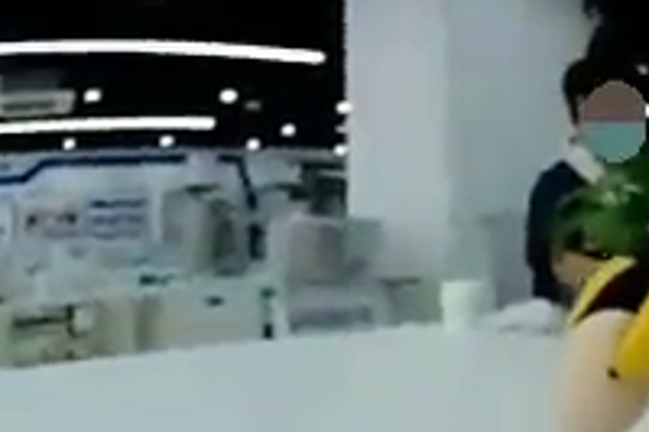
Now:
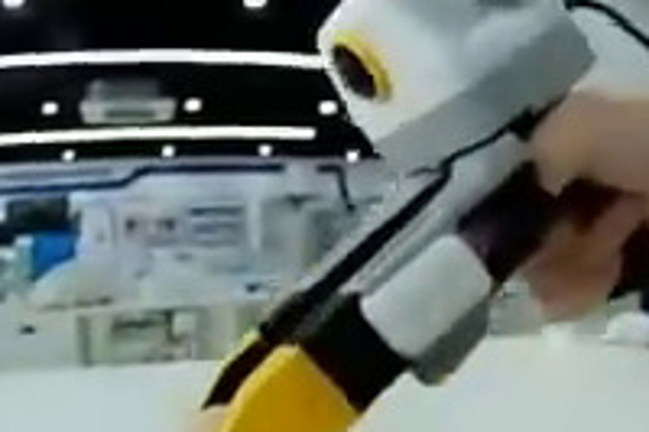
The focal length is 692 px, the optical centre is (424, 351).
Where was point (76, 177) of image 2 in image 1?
out of view
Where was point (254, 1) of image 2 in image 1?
out of view
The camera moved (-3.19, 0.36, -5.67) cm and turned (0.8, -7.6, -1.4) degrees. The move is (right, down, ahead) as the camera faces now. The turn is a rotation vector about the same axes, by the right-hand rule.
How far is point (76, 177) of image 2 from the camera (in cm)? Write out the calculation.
Same point in image 1: out of view, so can't triangulate
Depth ~ 513.7 cm
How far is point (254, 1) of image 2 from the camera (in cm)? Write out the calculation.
Same point in image 1: out of view, so can't triangulate
Depth ~ 424.1 cm
